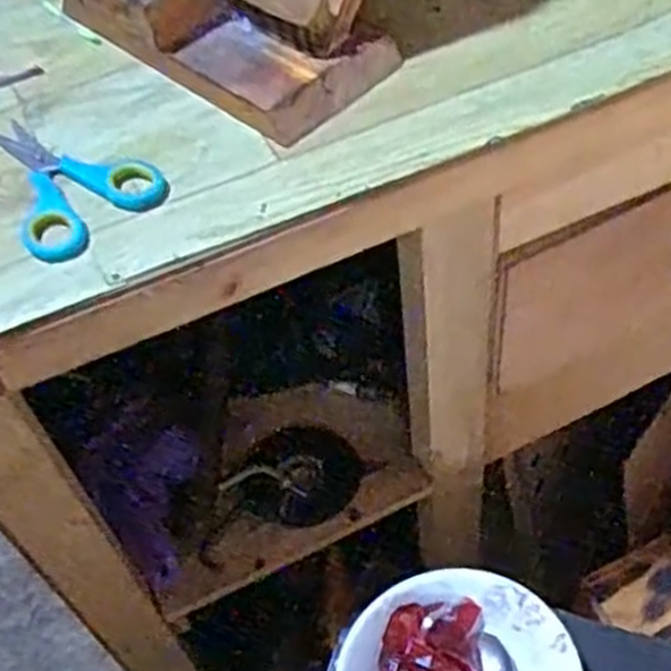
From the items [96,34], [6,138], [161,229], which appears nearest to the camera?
[161,229]

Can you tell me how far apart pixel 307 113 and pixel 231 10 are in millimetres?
90

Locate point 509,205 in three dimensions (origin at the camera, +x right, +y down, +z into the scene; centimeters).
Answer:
(10.6, -7.6, 55.1)

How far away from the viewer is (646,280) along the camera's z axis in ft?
2.196

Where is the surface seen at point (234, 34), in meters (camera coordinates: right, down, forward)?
(-0.058, -0.176, 0.571)

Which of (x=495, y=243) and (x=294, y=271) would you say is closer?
(x=294, y=271)

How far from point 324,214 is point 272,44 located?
0.415 ft

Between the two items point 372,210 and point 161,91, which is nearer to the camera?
point 372,210

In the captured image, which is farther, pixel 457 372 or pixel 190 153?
pixel 457 372

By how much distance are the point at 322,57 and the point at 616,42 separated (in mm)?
176

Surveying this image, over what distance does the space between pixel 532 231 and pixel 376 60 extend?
0.455ft

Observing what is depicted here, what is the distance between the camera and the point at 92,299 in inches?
18.31

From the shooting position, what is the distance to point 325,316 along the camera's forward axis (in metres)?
0.781

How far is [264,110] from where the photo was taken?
522 mm

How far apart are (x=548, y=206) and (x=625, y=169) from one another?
56 millimetres

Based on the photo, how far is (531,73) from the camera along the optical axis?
1.801 ft

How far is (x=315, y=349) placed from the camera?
30.93 inches

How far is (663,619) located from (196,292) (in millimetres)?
502

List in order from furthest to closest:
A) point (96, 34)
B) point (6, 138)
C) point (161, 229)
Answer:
point (96, 34) > point (6, 138) > point (161, 229)

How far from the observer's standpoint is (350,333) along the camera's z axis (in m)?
0.791

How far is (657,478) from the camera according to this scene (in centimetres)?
92.3

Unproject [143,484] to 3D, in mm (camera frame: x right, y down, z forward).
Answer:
(-146, 116, 698)

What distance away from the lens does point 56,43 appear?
2.022 ft
